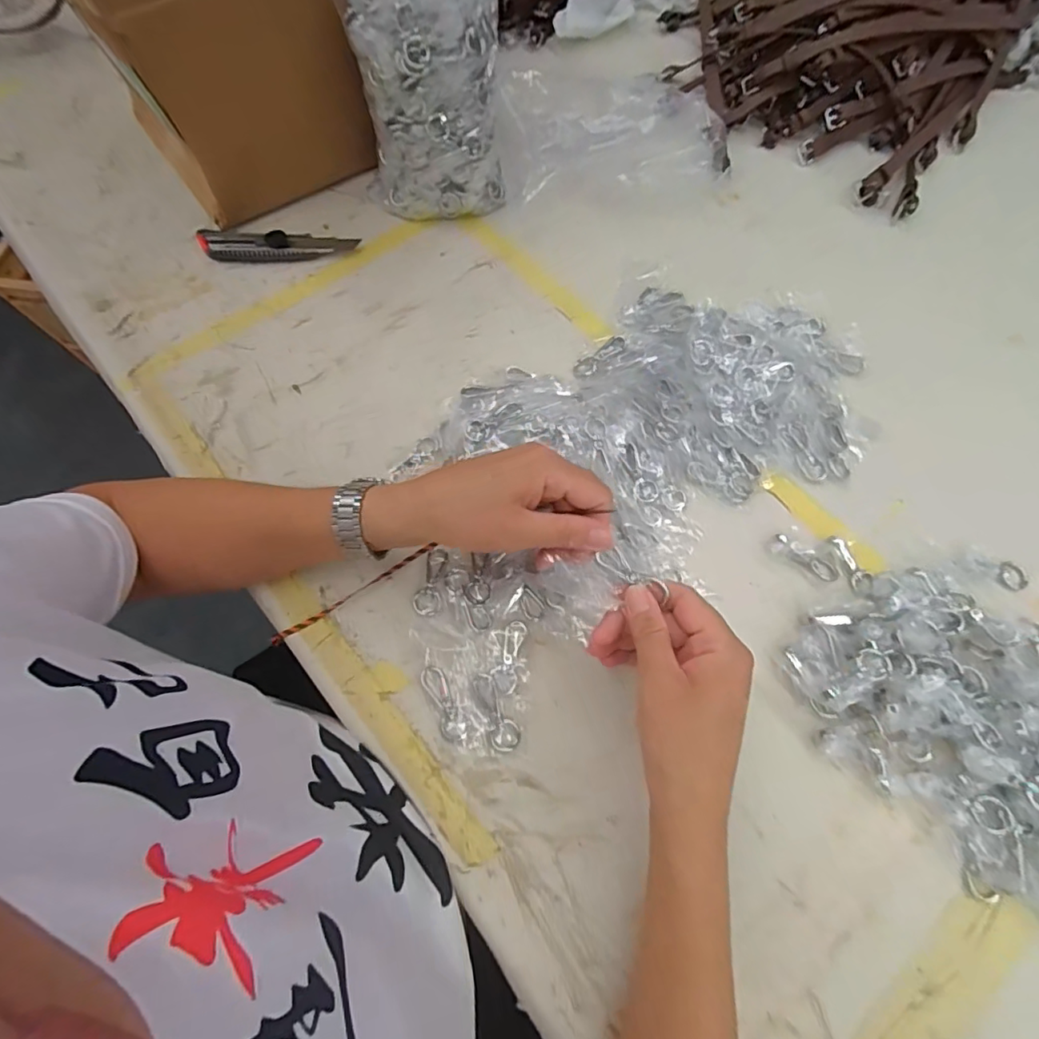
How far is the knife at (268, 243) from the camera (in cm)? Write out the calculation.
Opposite edges: (198, 243), (359, 245)
Actual size across the line of sight: about 17.5 cm
Apparent size = sqrt((359 - 198)^2 + (245 - 243)^2) = 161 px
Focal length: about 540 px
Depth = focal length * actual size / apparent size = 540 * 17.5 / 161 = 58.7 cm
